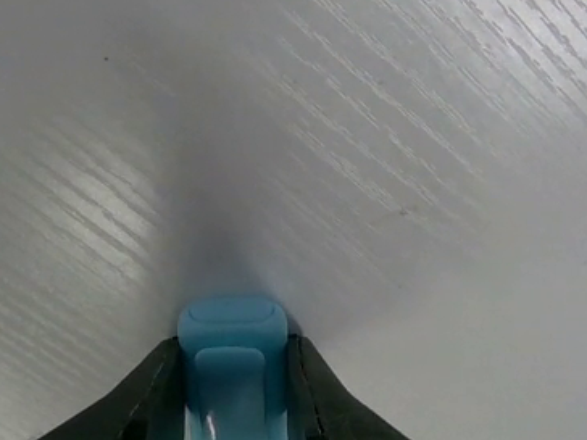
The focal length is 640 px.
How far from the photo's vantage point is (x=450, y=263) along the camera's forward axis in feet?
0.469

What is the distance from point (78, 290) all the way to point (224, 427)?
4.6cm

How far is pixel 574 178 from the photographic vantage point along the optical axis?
0.136 m

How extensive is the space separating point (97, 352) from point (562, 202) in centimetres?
11.1

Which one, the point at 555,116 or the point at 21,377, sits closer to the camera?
the point at 555,116

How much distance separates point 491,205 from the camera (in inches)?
5.41

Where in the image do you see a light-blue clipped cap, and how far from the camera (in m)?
[223,439], 0.137 m

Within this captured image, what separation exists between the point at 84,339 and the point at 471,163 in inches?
3.79

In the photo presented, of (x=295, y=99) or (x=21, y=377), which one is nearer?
(x=295, y=99)

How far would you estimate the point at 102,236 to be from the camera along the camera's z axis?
0.137 m

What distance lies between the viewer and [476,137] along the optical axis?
13.1 centimetres

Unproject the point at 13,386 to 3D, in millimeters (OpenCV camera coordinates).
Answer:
(-70, 42, 154)

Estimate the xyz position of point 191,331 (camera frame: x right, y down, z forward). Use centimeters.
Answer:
(-2.2, 2.3, 13.2)

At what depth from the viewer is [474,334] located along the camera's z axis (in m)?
0.151

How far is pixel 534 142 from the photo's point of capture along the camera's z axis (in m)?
0.132

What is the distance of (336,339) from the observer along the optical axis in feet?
0.494

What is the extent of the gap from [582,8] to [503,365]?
81mm
